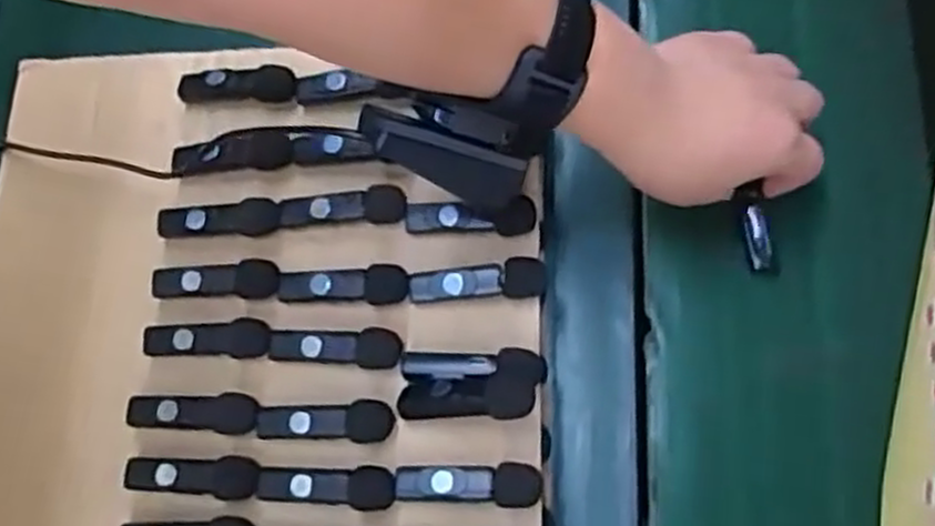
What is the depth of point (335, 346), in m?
0.42
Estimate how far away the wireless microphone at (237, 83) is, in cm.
47.1
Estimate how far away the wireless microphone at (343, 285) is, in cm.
43.2
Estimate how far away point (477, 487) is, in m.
0.39
